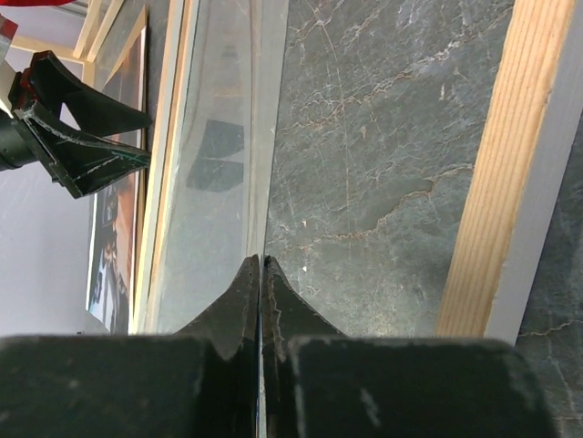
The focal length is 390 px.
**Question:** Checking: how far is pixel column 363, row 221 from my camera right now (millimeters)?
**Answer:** 178

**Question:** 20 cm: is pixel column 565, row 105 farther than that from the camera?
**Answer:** No.

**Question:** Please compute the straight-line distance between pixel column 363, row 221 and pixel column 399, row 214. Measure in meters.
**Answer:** 0.020

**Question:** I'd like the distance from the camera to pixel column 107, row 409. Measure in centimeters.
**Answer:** 2.9

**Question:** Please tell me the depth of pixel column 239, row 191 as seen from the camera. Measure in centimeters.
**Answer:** 27.0

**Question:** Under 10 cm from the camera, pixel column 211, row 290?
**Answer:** No.

